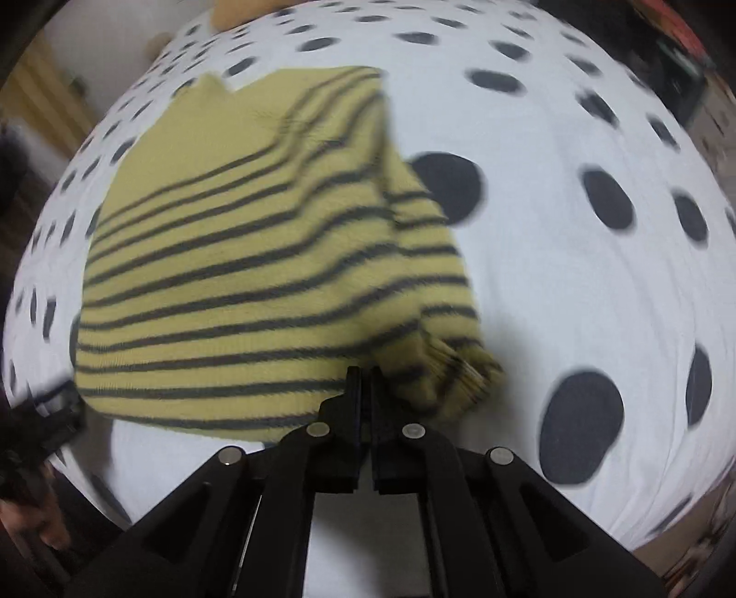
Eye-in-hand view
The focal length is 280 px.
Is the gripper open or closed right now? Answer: The gripper looks closed, with its jaws together.
At what distance from the camera does the white bedspread at 552,285 appear? A rough figure will do. Write numbers in words. Answer: Thirteen centimetres.
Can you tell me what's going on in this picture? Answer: A black gripper is held over a yellow knit garment with dark stripes, which lies on a white cloth with dark spots.
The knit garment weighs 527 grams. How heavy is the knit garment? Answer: 527 grams
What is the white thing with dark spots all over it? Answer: It is a cloth cover, like a bedspread.
